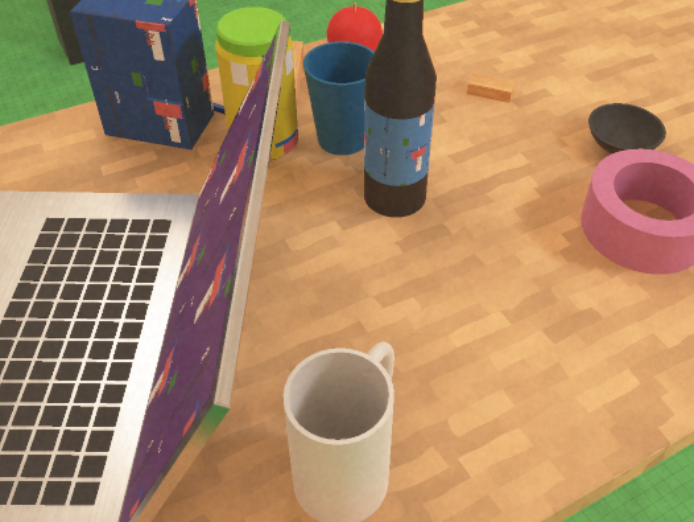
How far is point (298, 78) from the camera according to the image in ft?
2.802

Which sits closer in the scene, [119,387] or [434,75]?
[119,387]

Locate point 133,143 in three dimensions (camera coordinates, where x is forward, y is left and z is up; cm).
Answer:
(79.5, 21.7, 12.0)

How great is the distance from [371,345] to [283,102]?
0.253 m

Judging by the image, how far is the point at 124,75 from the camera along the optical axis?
2.418ft

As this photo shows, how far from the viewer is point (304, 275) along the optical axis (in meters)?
0.675

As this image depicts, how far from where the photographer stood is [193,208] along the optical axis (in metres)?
0.715

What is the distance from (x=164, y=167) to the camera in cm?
77.1

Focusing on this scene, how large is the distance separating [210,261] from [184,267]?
0.130 metres

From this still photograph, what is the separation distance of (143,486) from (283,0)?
219.4 cm

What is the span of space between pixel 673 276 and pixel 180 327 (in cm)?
42.2

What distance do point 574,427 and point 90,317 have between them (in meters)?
0.384

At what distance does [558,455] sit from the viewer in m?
0.560

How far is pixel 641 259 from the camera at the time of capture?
2.174ft

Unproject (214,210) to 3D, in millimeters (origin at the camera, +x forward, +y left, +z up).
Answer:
(580, 98, 37)

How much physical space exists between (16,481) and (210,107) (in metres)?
0.417

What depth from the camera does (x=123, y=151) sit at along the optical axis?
0.787m

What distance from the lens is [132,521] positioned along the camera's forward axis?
46.8cm

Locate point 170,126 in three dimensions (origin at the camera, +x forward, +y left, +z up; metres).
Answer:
(0.770, 0.174, 0.134)
